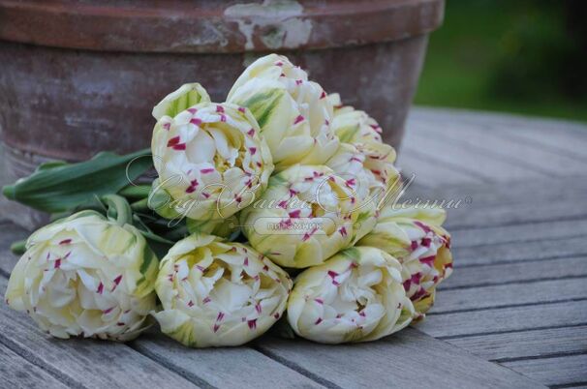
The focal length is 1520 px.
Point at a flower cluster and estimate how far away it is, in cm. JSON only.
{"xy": [232, 224], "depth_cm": 76.2}
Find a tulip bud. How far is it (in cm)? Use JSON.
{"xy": [85, 279], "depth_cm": 72.6}
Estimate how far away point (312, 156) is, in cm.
76.5
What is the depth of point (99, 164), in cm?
83.1
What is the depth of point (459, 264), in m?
0.92
